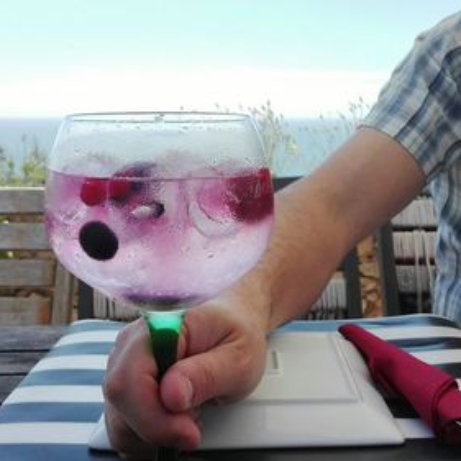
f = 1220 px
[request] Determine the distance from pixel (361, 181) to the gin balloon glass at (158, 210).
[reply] 56.8 cm.
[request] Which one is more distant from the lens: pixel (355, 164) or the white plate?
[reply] Pixel (355, 164).
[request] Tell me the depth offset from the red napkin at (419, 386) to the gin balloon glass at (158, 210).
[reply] -17.2 cm.
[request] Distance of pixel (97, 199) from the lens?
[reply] 68.4 cm.
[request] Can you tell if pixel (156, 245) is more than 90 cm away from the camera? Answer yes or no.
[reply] No.
